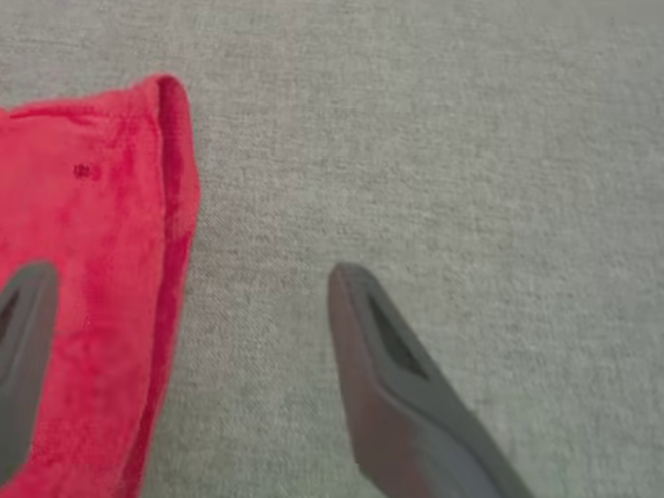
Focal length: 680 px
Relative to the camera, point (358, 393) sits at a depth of 95 mm.
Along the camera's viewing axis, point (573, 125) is 225 mm out.
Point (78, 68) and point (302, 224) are 90 mm apart.
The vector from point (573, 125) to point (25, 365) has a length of 187 mm.
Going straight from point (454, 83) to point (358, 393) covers 154 mm.
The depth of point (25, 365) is 84 mm.
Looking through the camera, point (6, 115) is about 182 mm away.
